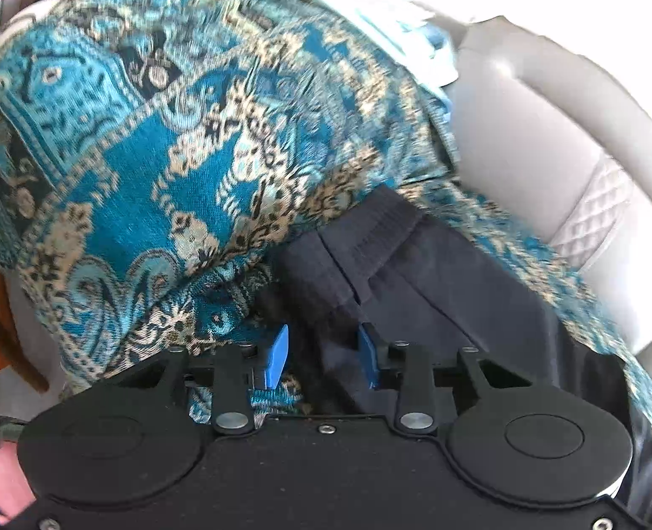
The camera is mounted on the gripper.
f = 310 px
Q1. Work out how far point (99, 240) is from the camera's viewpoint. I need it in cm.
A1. I'd estimate 12.4 centimeters.

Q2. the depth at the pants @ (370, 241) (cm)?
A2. 21.6 centimeters from the camera.

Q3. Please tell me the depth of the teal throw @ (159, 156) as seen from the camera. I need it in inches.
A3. 5.6 inches, roughly.

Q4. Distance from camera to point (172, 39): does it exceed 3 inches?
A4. yes

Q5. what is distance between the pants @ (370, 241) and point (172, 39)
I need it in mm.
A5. Around 192 millimeters, point to point.

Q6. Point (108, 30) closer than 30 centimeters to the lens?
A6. yes

